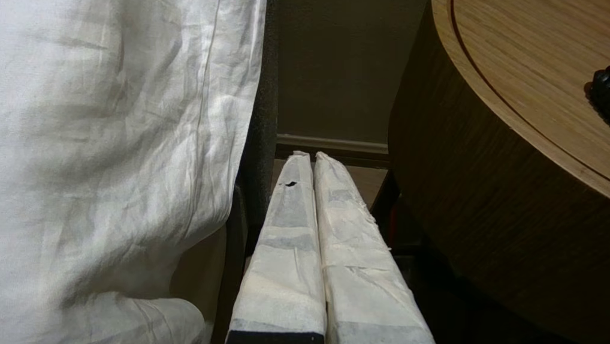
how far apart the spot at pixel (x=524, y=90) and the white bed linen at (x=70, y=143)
roughly 27.3 centimeters
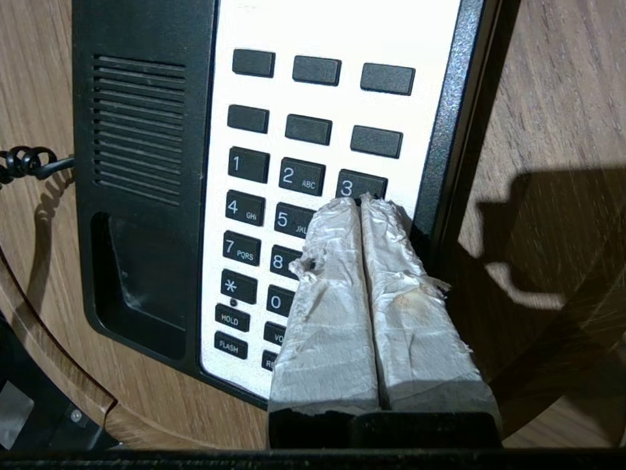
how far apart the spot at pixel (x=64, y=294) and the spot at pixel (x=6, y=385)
roughly 30.4 centimeters
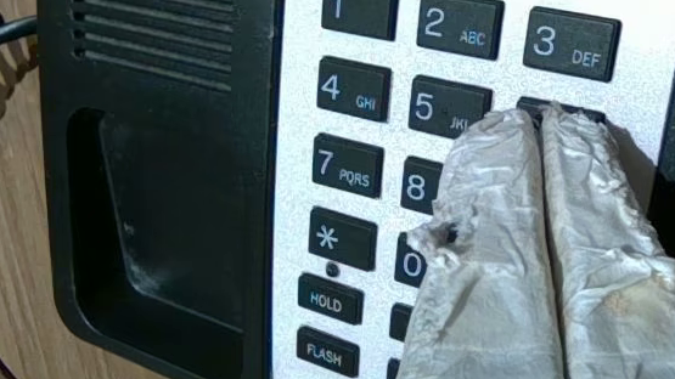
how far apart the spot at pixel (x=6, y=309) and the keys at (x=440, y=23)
roughly 20.5 centimeters
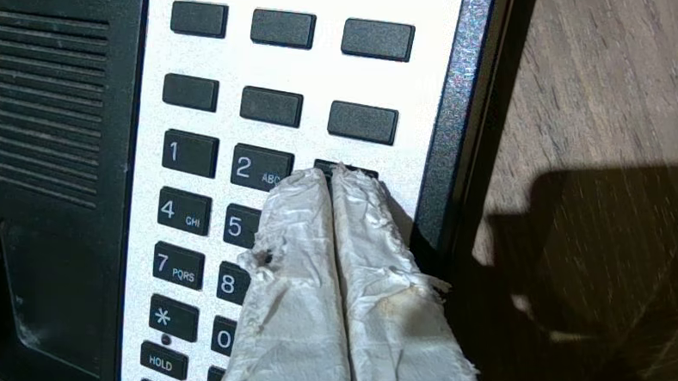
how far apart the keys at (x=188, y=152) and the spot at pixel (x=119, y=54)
roughly 3.3 centimeters
